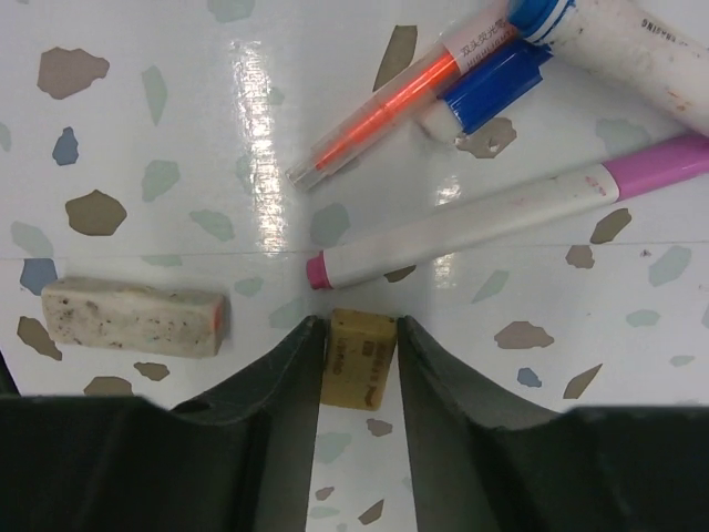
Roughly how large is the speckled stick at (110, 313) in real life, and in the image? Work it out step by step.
True span ~ 5.6 cm
Edges: (43, 306), (223, 327)
Apparent span = sqrt((223 - 43)**2 + (327 - 306)**2) = 181 px
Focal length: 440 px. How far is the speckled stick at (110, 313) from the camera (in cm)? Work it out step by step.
Distance = focal length * true span / apparent span = 440 * 5.6 / 181 = 13.6 cm
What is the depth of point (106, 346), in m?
0.14
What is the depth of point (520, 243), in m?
0.14
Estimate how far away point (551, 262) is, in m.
0.14
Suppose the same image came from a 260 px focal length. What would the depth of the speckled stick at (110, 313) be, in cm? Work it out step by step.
Distance = focal length * true span / apparent span = 260 * 5.6 / 181 = 8.0 cm
